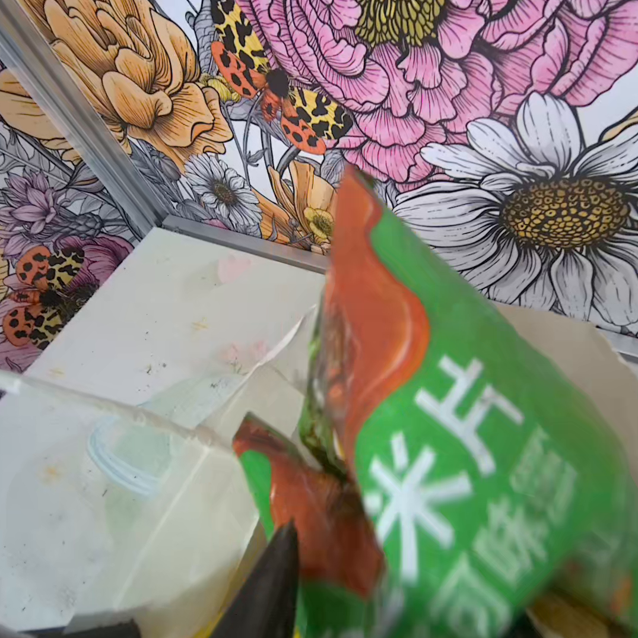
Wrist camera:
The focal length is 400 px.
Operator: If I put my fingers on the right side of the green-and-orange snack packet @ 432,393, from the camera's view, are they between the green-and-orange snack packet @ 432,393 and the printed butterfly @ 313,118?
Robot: no
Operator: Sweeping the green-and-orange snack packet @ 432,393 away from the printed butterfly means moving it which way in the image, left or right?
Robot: right
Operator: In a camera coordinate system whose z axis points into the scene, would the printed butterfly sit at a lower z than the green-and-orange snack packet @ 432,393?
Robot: no
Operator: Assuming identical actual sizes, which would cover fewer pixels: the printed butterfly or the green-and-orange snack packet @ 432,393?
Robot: the printed butterfly
